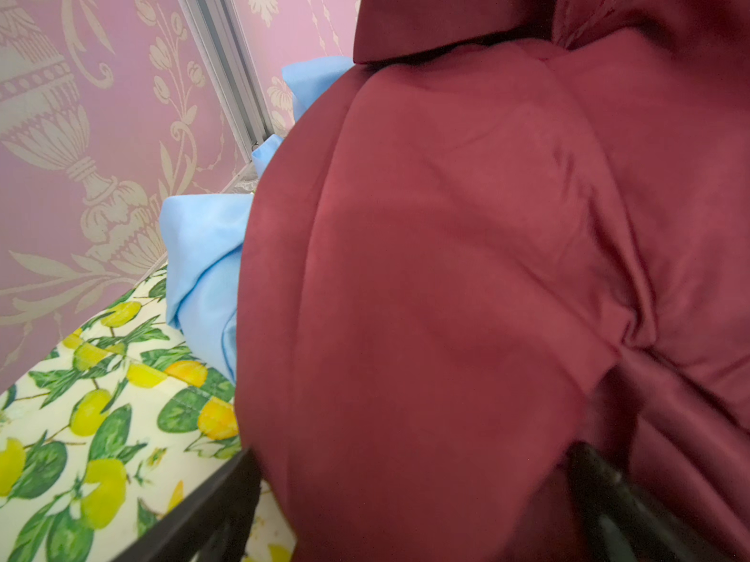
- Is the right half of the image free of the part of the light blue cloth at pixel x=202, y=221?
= yes
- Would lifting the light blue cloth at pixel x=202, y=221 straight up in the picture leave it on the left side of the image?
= yes
